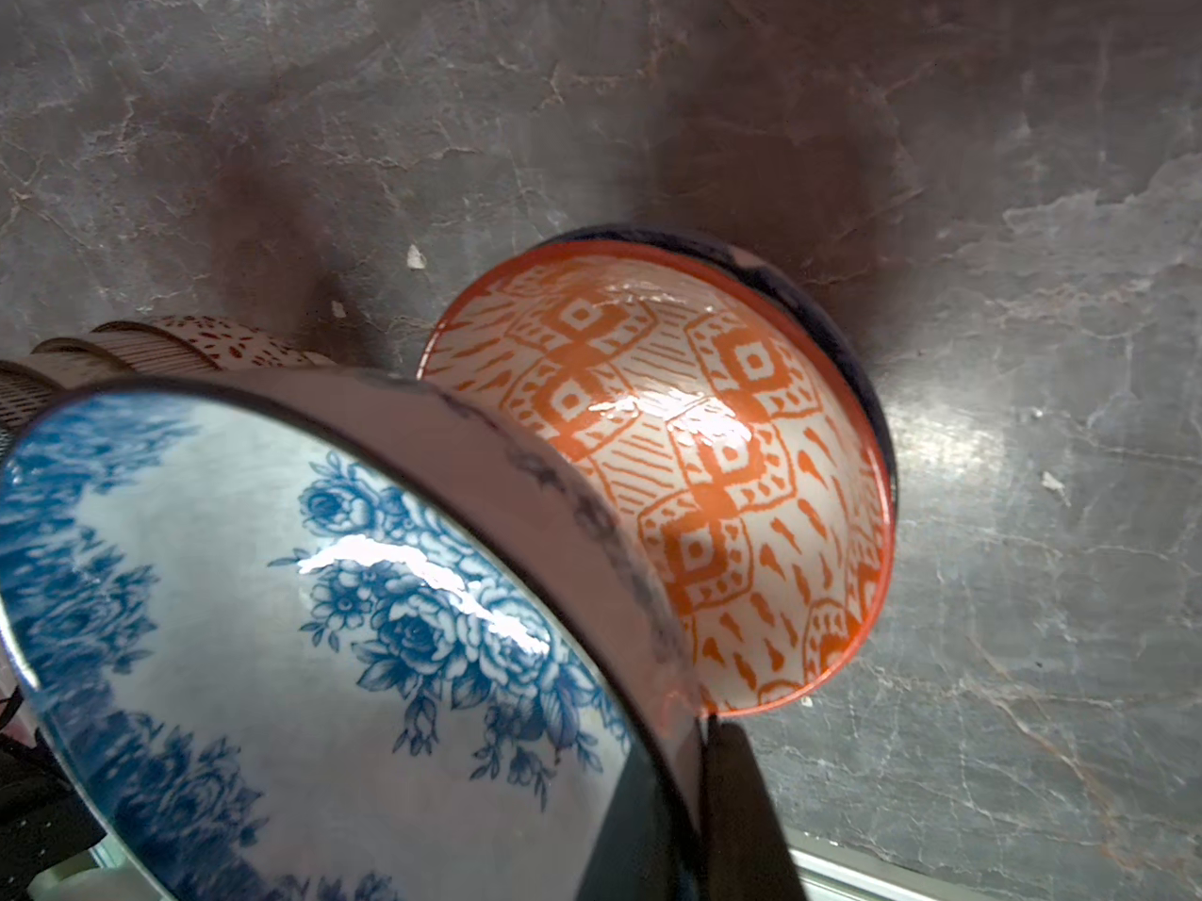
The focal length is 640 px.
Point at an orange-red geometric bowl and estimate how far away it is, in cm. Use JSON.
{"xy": [669, 454], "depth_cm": 19.5}
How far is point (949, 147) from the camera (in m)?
0.159
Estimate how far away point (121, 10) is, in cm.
22.8
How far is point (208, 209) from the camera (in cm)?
25.2
